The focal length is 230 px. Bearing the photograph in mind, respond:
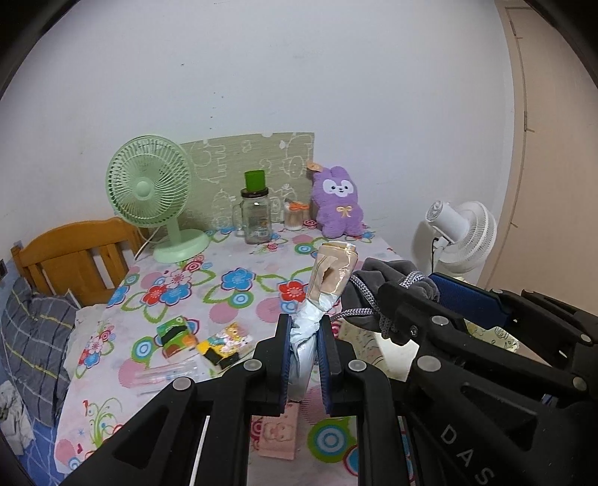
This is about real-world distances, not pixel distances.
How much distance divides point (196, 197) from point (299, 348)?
655mm

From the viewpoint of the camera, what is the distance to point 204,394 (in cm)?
6.4

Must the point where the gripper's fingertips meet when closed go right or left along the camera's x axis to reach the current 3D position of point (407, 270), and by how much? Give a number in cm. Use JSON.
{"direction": "right", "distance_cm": 6.4}

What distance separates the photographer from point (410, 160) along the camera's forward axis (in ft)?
2.28

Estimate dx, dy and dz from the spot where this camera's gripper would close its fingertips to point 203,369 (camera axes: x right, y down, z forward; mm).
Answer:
(-137, 118, 146)

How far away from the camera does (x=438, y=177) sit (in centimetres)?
74.8

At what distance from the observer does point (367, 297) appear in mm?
121

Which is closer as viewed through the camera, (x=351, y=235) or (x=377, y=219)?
(x=351, y=235)

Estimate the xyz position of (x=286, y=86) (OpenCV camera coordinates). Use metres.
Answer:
(-0.042, -0.492, 0.513)

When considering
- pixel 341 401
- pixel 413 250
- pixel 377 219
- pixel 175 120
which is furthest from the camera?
pixel 413 250

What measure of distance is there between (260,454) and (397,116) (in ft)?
2.92

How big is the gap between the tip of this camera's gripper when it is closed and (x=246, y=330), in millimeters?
244

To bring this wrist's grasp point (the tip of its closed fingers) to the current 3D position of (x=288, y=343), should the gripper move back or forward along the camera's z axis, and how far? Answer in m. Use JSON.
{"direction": "back", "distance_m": 0.033}

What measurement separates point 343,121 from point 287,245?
417 millimetres

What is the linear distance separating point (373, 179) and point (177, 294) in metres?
0.67

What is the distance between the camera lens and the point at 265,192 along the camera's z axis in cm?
54.1

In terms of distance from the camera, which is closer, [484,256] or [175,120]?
[175,120]

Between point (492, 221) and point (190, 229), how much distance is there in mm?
993

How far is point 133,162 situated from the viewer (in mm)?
341

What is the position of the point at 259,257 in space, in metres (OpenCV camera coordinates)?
(-0.097, -0.008, 0.535)

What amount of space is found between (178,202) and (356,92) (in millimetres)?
592

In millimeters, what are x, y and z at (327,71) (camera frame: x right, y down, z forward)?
(78, -554, 503)

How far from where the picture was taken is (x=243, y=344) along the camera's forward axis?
294 mm

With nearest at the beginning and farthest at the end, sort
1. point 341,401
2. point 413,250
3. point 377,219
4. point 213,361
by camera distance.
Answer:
point 341,401
point 213,361
point 377,219
point 413,250

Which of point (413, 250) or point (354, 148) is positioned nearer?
point (354, 148)

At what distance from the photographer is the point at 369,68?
0.51 m

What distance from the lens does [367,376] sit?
6.7 cm
